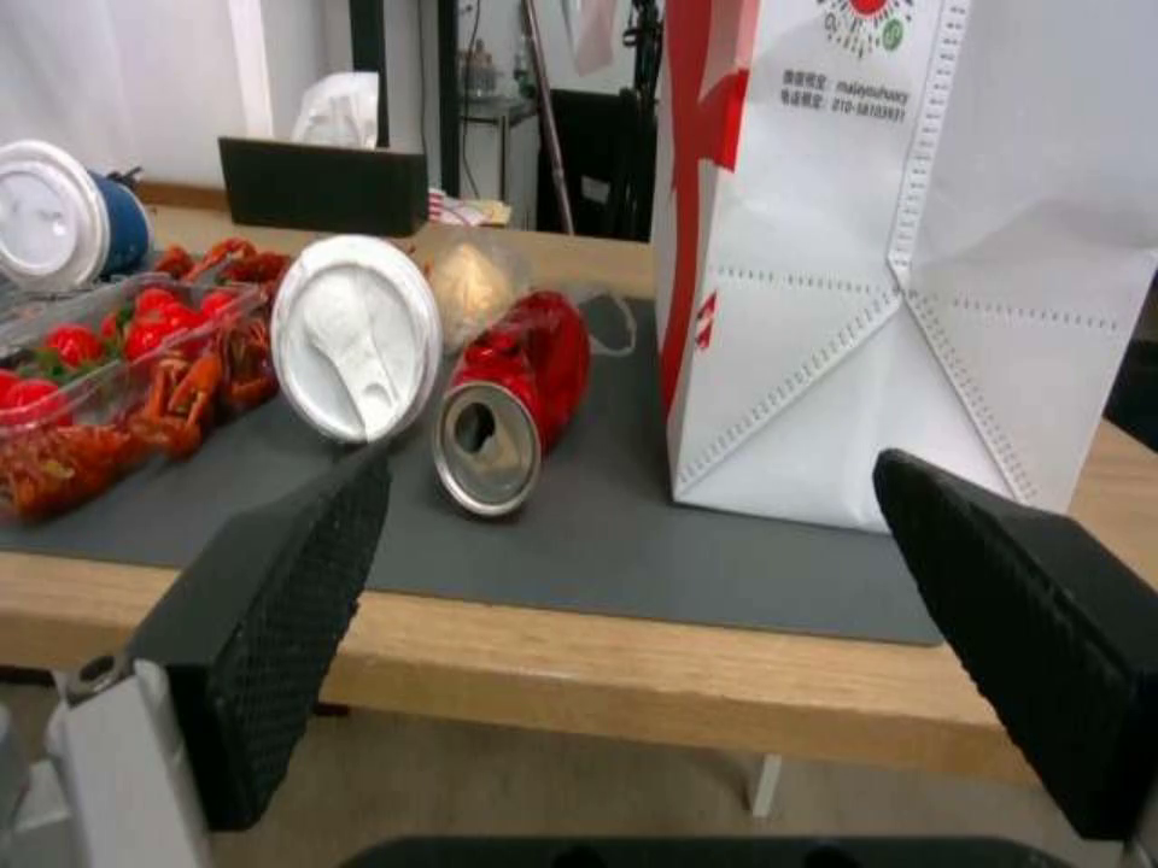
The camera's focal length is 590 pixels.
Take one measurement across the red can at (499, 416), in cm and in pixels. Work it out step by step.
True size: about 13.3 cm
Edge pixels: (455, 500), (564, 298)
Size in pixels = sqrt((564 - 455)^2 + (500 - 298)^2) = 230 px
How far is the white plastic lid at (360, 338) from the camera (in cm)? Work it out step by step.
True size: about 8.7 cm
Edge pixels: (272, 338), (440, 338)
Size in pixels = 440 - 272 = 168 px
Distance = focal length * true size / size in pixels = 590 * 8.7 / 168 = 30.6 cm
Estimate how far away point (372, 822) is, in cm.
100.6
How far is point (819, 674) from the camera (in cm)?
23.0
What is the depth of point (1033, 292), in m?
0.264
